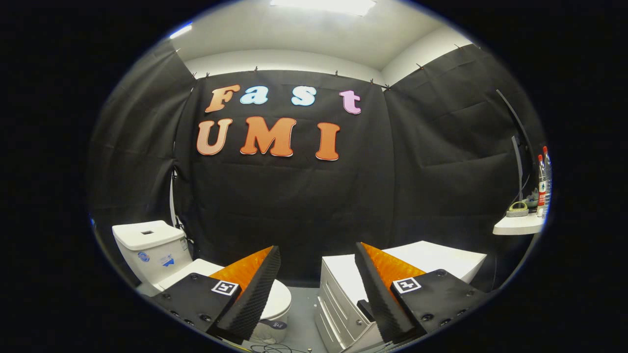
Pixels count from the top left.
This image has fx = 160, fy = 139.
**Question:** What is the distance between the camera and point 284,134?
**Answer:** 110.9 cm

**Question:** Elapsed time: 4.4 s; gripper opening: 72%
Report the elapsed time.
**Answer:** 4.4 s

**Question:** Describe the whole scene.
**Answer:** A fisheye view shows a space enclosed by black curtains, with colourful letters spelling "Fast UMI" on the back one. A white toilet stands at the lower left and a white cabinet with drawers at the lower right. Two black and orange gripper fingers with square markers reach in from the bottom, and a white shelf holds a few items at the far right.

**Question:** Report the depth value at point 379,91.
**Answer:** 126.0 cm

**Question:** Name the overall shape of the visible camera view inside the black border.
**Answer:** Roughly circular

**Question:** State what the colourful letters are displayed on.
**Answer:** A black curtain

